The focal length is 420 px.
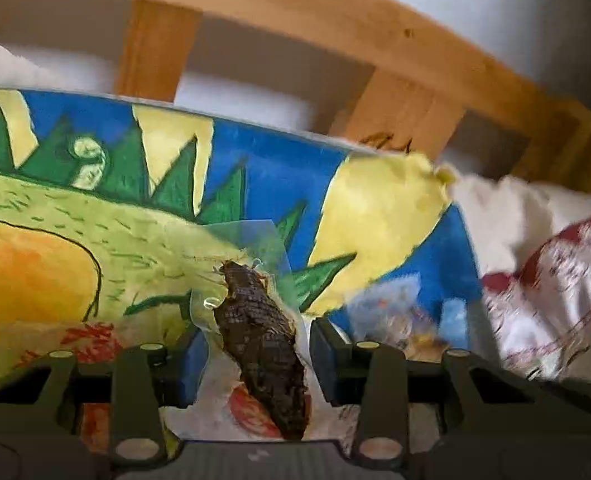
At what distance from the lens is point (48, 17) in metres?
0.210

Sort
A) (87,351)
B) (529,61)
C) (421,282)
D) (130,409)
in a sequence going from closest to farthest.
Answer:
(130,409) < (87,351) < (421,282) < (529,61)

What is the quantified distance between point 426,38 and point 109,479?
342mm

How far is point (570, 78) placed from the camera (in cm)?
45.5

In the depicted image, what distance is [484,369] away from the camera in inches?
3.41

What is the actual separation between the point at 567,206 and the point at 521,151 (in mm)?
132

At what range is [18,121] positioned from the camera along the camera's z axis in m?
0.209

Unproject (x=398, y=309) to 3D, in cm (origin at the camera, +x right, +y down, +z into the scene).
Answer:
(6.2, 4.2, 24.2)

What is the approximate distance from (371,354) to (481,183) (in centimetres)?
31.5

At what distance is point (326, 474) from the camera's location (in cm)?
5.5

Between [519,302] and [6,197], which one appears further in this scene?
[519,302]

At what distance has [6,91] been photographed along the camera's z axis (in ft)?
0.662

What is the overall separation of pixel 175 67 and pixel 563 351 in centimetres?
37.2

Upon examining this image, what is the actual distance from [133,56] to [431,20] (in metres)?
0.231

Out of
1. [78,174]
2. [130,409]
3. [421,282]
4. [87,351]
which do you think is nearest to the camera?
[130,409]

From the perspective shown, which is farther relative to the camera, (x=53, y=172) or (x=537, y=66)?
(x=537, y=66)

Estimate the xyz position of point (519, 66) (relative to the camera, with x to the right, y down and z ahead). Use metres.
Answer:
(0.279, -0.207, 0.422)

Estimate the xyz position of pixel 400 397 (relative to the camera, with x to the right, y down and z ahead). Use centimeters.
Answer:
(2.1, 3.1, 7.7)

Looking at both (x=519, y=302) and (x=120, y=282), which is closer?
(x=120, y=282)

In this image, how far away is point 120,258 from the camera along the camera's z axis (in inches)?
8.30

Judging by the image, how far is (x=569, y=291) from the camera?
284 mm

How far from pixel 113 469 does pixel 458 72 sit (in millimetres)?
371

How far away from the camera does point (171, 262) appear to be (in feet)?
0.730
